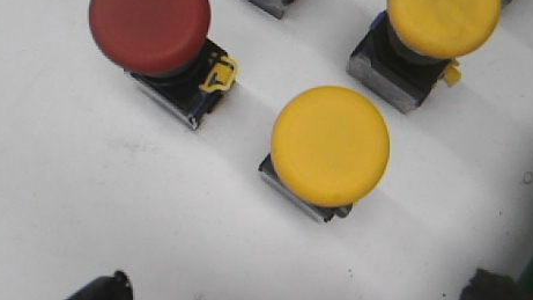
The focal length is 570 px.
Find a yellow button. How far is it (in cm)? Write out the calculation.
Position in the image: (331, 136)
Edges: (288, 104), (372, 188)
Size in pixels = √((372 - 288)² + (188 - 104)²) = 119 px
True size ≈ 3.7 cm
Distance from the camera = focal length · true size / size in pixels = 570 · 3.7 / 119 = 17.7 cm
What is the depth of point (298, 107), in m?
0.180
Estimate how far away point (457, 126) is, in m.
0.260
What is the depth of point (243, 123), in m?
0.253
